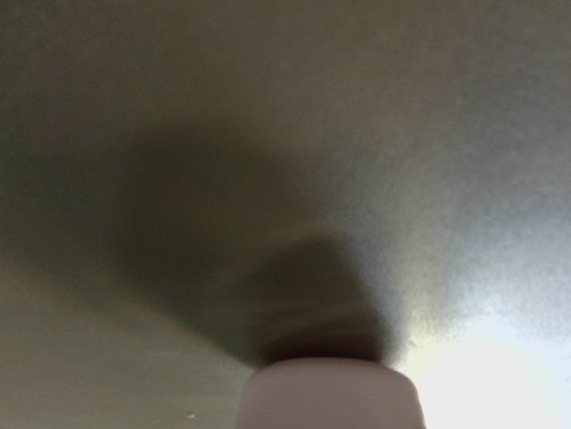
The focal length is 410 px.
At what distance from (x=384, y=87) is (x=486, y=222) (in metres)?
0.038

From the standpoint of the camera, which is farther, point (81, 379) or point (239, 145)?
point (81, 379)

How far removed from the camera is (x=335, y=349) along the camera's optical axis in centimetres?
13.2

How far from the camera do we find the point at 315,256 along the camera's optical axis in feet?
0.295

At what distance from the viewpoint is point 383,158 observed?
6.7 centimetres

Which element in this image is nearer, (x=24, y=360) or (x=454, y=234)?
(x=454, y=234)

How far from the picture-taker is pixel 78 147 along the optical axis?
6.8 centimetres

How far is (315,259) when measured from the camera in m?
0.091

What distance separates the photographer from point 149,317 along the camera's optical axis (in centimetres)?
11.8

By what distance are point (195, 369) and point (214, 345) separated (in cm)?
2.7

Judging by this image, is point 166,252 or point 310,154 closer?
point 310,154

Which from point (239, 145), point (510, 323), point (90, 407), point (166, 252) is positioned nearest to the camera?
point (239, 145)

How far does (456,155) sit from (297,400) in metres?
0.081

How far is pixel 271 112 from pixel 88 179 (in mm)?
36

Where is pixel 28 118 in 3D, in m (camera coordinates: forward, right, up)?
(0.063, -0.040, 0.015)

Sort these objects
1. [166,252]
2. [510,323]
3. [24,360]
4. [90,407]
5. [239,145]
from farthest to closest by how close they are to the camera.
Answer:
[90,407]
[24,360]
[510,323]
[166,252]
[239,145]

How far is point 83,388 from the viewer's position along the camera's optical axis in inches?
7.07

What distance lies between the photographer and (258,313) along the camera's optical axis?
11.3 cm

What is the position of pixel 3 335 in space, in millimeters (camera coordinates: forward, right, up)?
(134, -92, -40)

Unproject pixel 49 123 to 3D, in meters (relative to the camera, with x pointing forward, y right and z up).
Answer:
(0.064, -0.037, 0.014)

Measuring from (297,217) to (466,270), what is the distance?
0.042 metres

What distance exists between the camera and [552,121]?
0.060 meters
